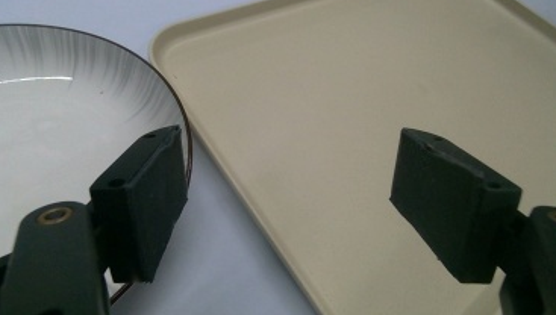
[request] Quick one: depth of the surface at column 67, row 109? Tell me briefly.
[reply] Looks like 19.1 cm.
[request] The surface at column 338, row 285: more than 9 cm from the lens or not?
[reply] Yes.
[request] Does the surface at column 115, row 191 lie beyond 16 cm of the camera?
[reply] No.
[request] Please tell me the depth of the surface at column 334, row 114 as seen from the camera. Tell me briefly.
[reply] Looks like 23.7 cm.
